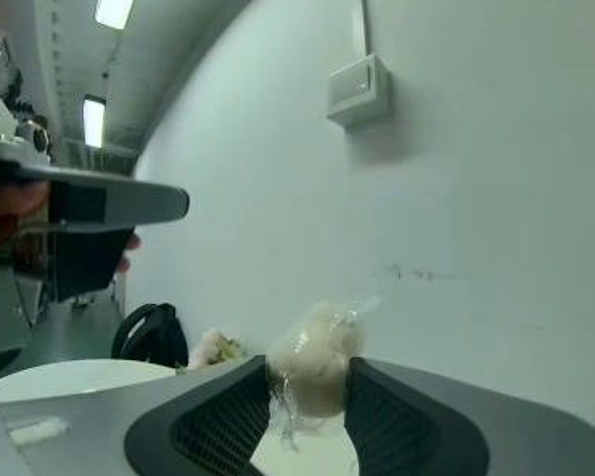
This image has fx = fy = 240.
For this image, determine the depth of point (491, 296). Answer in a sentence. Point (491, 296) is at a depth of 202 millimeters.
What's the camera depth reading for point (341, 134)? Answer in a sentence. The estimated depth of point (341, 134) from the camera is 370 millimeters.
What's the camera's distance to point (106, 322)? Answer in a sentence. The depth of point (106, 322) is 2664 millimeters.
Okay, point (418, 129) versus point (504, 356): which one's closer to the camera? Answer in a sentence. Of point (418, 129) and point (504, 356), the lower depth value goes to point (504, 356).
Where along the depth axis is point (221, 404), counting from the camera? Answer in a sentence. From the lens, point (221, 404) is about 76 millimeters away.
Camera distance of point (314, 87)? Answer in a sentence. The distance from the camera to point (314, 87) is 431 millimeters.
